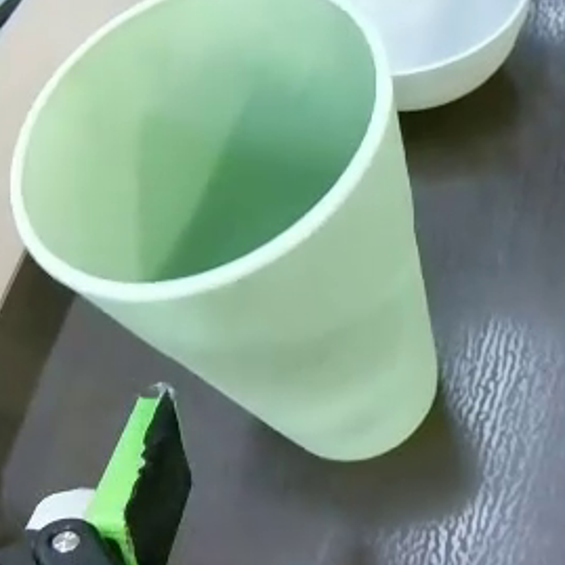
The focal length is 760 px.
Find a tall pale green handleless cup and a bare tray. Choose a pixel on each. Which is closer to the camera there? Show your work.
Tall pale green handleless cup: at (211, 179), depth ≈ 22.7 cm
Bare tray: at (561, 179), depth ≈ 31.8 cm
Depths: 22.7 < 31.8
Closer to the camera: tall pale green handleless cup
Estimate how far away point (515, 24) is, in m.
0.30
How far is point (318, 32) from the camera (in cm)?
17.8
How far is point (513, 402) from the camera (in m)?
0.27
